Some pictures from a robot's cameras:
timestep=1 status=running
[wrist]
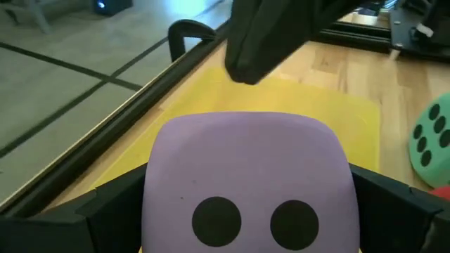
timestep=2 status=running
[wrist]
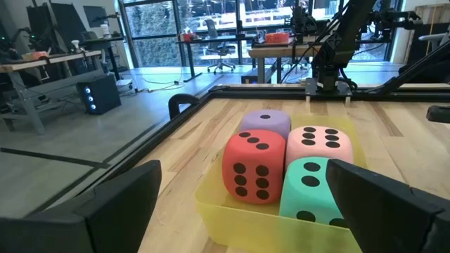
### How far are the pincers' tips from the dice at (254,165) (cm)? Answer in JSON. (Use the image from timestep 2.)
{"result_cm": 17.6}

